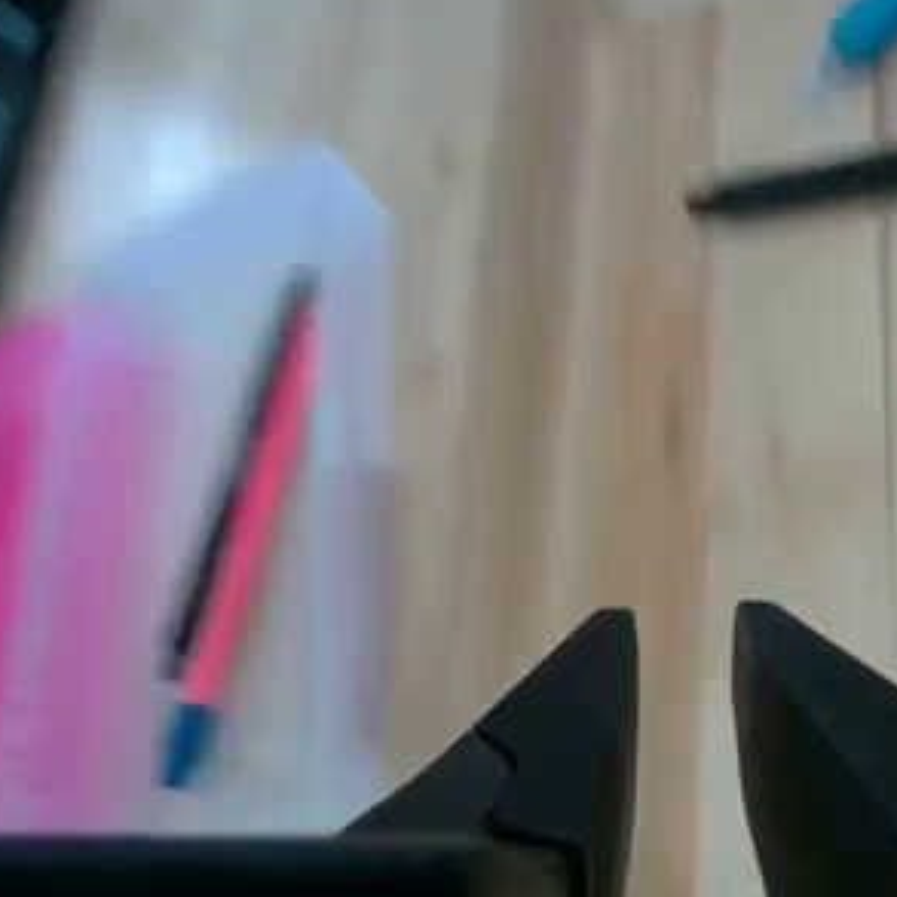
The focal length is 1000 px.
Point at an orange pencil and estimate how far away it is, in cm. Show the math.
Pixel: (289, 411)
Edge pixels: (178, 785), (315, 308)
Apparent size = √((315 - 178)² + (785 - 308)²) = 496 px
Physical size ≈ 15.9 cm
Depth = focal length × physical size / apparent size = 1000 × 15.9 / 496 = 32.1 cm
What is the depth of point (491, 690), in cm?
25.4
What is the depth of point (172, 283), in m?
0.36
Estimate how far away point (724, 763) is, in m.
0.21
